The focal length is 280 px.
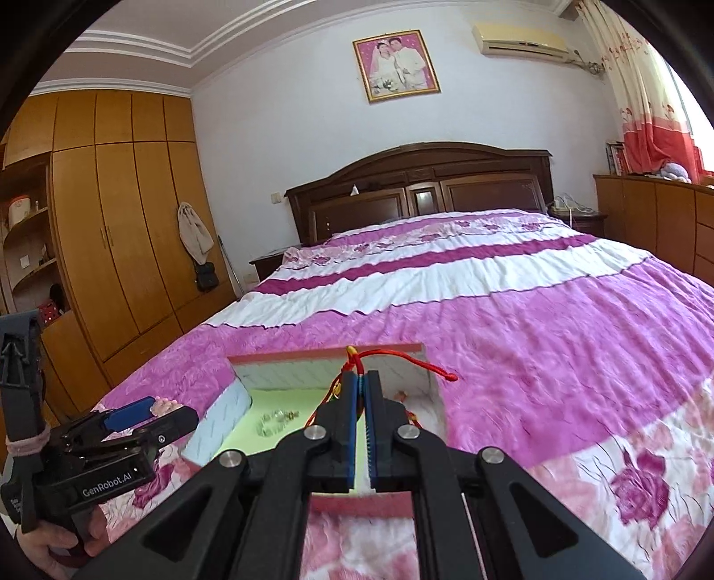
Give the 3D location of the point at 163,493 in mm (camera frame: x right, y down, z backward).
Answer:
(-231, 217, -209)

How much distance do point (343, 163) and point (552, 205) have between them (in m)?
1.593

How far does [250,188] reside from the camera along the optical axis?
2082 mm

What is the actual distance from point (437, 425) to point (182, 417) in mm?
242

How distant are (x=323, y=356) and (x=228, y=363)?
303mm

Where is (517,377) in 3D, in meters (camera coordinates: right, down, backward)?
(0.195, 0.082, -0.288)

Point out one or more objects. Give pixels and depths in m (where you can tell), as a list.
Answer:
- red bracelet (357, 357)
- box (332, 354): 0.310 m

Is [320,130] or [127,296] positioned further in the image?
[320,130]

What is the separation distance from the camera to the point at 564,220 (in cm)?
132.4

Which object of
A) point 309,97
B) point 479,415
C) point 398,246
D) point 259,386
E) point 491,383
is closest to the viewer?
point 479,415

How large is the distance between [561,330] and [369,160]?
183.5 centimetres

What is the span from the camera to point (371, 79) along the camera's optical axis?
1507 millimetres

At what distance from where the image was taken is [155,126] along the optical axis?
1.458 metres

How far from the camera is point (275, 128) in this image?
1.815 meters

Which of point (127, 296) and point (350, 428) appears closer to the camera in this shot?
point (350, 428)

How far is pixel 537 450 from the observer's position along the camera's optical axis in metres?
0.191

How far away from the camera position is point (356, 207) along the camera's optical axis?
1879mm

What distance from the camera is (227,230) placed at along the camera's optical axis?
7.552 feet
